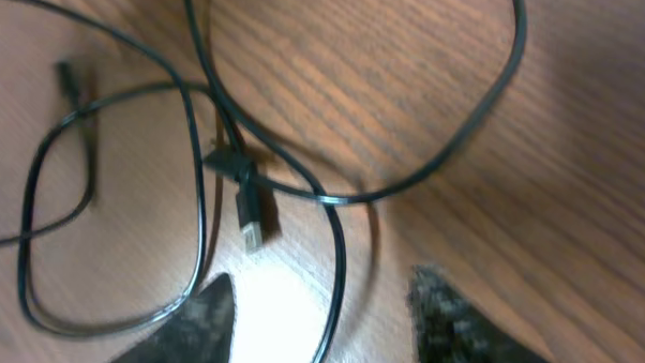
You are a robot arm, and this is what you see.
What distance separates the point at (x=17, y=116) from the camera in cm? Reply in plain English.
The camera is 23.1 cm from the point at (x=17, y=116).
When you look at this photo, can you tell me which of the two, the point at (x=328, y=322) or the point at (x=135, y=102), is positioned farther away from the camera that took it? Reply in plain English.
Farther: the point at (x=135, y=102)
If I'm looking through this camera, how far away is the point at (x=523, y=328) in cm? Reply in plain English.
15.8 cm, roughly.
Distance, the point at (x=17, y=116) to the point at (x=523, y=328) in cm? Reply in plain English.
It's about 32.8 cm.
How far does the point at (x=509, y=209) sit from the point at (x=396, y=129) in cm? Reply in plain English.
Best guess: 6.6 cm.
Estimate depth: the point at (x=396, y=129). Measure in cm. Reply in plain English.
The camera is 18.1 cm from the point at (x=396, y=129).
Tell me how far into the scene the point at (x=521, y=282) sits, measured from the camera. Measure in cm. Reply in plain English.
Roughly 16.1 cm from the viewpoint.
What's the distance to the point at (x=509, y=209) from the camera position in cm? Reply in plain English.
16.6 cm.
